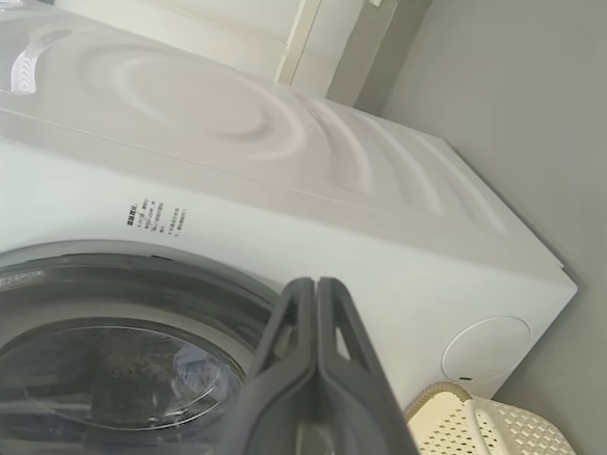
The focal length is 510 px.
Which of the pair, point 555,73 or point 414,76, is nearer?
point 555,73

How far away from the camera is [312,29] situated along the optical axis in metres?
1.39

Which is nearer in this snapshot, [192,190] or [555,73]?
[192,190]

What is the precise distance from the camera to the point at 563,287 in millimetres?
566

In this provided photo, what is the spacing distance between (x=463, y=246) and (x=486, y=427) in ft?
0.61

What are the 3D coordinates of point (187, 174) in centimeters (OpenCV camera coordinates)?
(-10.5, -4.8, 45.7)

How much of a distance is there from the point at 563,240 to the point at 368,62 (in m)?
0.75

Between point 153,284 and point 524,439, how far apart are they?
15.64 inches

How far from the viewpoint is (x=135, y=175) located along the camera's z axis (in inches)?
16.70

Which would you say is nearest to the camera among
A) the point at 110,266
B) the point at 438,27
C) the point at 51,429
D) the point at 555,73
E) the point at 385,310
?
the point at 110,266

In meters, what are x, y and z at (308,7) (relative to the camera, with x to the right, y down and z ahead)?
(0.007, -0.540, 1.279)

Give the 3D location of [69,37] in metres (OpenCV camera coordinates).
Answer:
(-0.298, -0.240, 0.651)

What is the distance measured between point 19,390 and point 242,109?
0.42m

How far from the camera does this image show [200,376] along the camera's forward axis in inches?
26.58

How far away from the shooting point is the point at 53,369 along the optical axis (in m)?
0.55

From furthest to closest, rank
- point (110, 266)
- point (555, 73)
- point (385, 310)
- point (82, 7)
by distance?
1. point (82, 7)
2. point (555, 73)
3. point (385, 310)
4. point (110, 266)

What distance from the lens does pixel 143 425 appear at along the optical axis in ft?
2.20

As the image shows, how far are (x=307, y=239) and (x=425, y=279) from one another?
0.14 meters

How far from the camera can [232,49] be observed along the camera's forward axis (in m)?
1.40

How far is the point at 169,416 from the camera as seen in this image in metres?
0.69

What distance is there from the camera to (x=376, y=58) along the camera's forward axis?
4.004ft

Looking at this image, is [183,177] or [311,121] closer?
[183,177]

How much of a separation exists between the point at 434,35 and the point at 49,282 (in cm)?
96.7
